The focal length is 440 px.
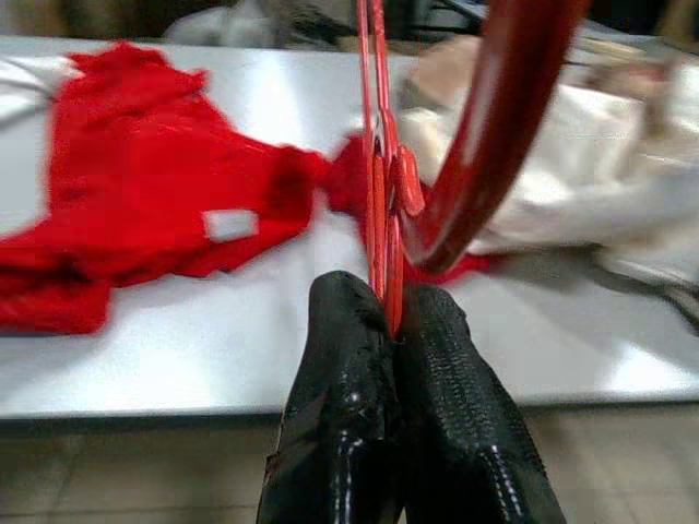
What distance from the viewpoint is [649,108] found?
30.1 centimetres

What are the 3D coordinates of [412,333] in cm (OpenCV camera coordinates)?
(1.0, 1.2, 7.1)

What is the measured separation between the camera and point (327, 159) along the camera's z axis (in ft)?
1.39

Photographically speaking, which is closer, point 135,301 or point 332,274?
point 332,274

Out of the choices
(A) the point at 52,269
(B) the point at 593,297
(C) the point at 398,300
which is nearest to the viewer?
(C) the point at 398,300

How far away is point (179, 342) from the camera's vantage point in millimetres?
235

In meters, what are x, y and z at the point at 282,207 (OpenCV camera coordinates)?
(-0.049, -0.035, 0.314)

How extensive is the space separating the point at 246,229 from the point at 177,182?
0.07 metres

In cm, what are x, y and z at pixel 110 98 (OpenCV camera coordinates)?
(-24.5, -16.1, 44.5)

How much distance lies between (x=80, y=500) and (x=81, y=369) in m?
0.82

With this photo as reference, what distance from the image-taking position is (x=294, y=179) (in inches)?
12.73

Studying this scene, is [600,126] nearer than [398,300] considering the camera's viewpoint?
No

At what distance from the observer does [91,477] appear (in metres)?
0.85

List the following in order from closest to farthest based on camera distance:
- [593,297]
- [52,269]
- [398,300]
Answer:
[398,300], [52,269], [593,297]

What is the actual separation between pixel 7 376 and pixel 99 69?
447 mm

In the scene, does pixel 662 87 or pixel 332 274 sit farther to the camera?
pixel 662 87

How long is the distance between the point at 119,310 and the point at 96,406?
0.200 feet

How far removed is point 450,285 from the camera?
0.29m

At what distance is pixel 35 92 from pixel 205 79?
19.3cm

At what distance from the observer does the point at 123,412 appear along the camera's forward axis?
0.20 m

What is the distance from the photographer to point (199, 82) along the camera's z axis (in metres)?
0.56

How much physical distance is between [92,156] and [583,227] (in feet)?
1.17

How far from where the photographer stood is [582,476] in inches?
36.12
